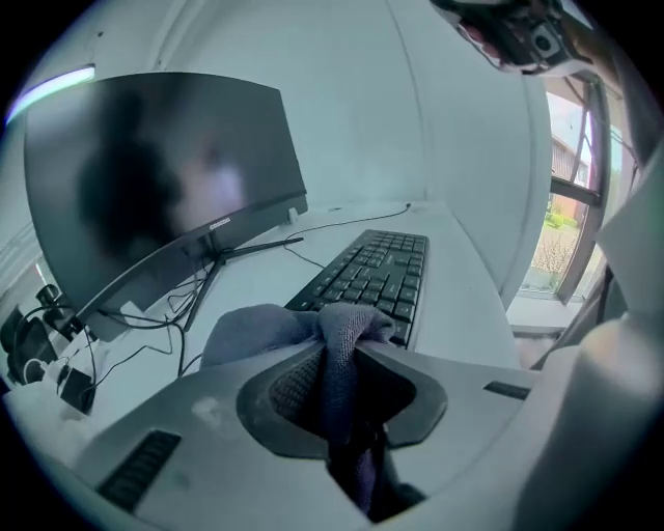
**Question:** The monitor stand @ (218, 260) and the keyboard @ (376, 273): which one is nearer to the camera?
**Answer:** keyboard

**Question:** Say the depth of the bench @ (469, 304). Give it in millimeters. Number only.
**Answer:** 151

**Question:** Which one's further back, point (264, 126) or point (233, 306)?
**Answer:** point (264, 126)

**Question:** between point (220, 303) and point (435, 297) which is further from camera
**Answer:** point (220, 303)

**Question:** Which is farther out, point (355, 137) or point (398, 334)?
**Answer:** point (355, 137)

